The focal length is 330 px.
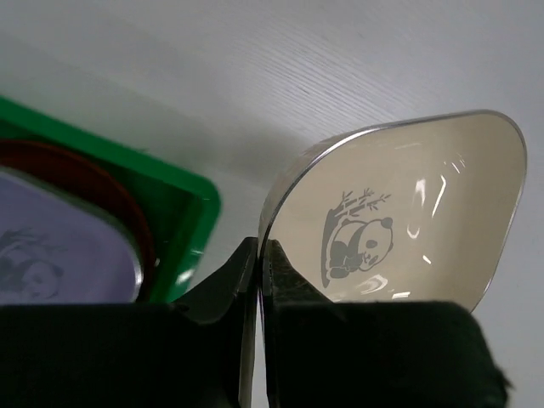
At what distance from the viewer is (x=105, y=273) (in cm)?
24.5

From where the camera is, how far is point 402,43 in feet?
0.922

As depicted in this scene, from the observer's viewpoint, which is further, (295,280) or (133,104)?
(133,104)

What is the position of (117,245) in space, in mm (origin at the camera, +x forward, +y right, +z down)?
(230, -109, 25)

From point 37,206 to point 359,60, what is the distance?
0.271m

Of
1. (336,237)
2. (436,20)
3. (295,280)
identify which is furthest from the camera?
(436,20)

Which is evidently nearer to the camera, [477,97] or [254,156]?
[254,156]

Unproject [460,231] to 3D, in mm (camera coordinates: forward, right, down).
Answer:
(191, 107, 13)

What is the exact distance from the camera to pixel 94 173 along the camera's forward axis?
0.790ft

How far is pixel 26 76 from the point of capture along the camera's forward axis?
9.10 inches

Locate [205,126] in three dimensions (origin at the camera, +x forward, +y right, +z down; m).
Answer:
(0.264, -0.055, -0.066)

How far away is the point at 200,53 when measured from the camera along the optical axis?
0.821 feet

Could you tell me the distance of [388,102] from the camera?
0.291 meters

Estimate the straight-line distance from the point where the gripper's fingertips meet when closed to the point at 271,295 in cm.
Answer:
6.6

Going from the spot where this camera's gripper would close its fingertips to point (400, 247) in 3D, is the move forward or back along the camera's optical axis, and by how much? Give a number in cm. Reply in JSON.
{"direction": "forward", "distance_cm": 4.0}

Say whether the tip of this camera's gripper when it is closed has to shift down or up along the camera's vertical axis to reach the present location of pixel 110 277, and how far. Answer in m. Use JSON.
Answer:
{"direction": "down", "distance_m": 0.035}

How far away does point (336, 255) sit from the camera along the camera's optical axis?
0.177 metres

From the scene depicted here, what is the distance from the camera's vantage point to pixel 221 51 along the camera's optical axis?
0.253 m

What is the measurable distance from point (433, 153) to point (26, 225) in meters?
0.274

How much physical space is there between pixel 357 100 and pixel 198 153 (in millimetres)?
142

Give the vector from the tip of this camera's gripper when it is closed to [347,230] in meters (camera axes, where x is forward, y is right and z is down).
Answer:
(0.024, 0.044, -0.005)

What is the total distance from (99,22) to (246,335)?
0.246 metres

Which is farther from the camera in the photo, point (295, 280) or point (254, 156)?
point (254, 156)

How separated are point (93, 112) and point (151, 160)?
77 millimetres

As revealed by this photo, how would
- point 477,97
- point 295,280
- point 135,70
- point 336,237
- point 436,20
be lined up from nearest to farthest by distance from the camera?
1. point 295,280
2. point 336,237
3. point 135,70
4. point 436,20
5. point 477,97

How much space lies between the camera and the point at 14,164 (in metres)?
0.230
